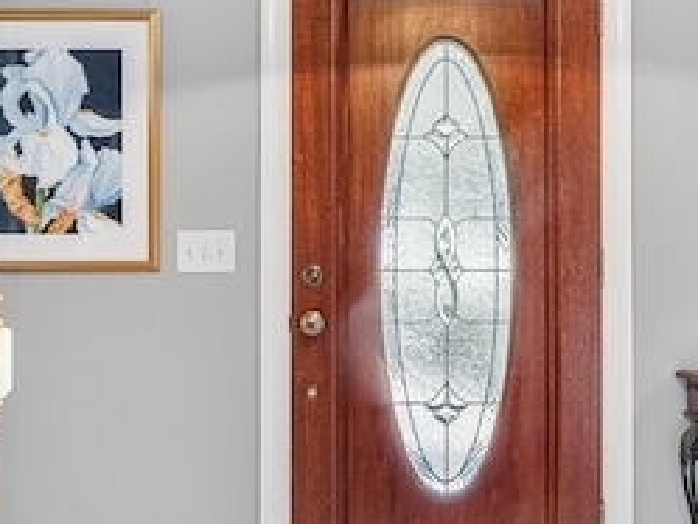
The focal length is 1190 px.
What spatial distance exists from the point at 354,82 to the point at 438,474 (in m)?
1.16

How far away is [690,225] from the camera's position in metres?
3.38

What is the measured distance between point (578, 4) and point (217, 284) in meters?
1.32

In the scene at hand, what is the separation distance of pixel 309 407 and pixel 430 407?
13.7 inches

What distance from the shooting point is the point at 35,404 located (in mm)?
3551

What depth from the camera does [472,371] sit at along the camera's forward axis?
11.4 feet

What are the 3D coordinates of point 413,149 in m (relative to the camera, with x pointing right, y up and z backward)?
(0.19, 0.33, -3.44)

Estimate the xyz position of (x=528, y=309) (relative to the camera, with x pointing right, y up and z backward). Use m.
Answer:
(0.52, -0.14, -3.43)

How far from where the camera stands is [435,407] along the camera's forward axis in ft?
11.4

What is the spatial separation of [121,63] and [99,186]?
1.18 feet

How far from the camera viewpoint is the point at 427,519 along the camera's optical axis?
3467 mm

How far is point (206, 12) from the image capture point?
347 centimetres

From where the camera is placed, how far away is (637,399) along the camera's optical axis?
340cm

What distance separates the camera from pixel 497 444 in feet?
11.3

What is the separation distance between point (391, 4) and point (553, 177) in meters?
0.69

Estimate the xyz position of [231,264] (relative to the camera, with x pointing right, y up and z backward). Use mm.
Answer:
(-335, -7, -3483)

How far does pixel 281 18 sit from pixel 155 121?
47 cm

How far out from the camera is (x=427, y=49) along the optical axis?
343cm
